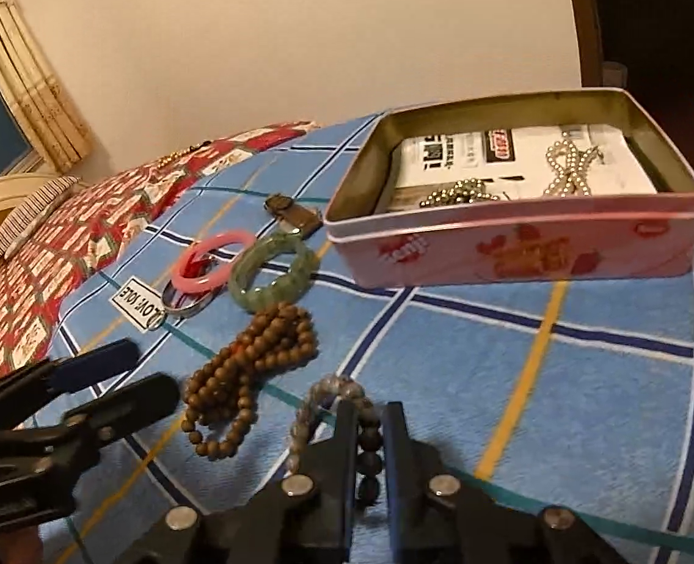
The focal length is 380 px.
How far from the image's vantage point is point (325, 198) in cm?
30.9

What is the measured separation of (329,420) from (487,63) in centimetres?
129.6

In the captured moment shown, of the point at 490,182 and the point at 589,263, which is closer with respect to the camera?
the point at 589,263

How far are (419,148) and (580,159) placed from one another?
130mm

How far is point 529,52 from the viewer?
3.109 ft

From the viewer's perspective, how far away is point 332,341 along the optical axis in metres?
0.197

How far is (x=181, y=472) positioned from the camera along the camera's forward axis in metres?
0.166

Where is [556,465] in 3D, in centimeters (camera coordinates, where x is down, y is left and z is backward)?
(6.5, -7.7, -10.9)

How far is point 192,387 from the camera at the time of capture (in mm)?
183

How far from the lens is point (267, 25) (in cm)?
126.9

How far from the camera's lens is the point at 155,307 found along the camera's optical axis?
0.296m

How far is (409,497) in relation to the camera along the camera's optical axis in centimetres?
7.2

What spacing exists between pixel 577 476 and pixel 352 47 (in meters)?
1.481

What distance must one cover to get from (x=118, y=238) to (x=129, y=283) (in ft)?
0.620

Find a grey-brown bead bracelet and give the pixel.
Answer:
(329, 393)

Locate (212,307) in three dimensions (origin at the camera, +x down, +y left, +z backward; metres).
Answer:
(0.017, 0.098, -0.262)

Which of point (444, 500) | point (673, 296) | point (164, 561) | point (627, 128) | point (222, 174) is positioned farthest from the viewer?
point (222, 174)

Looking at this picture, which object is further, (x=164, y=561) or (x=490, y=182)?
(x=490, y=182)
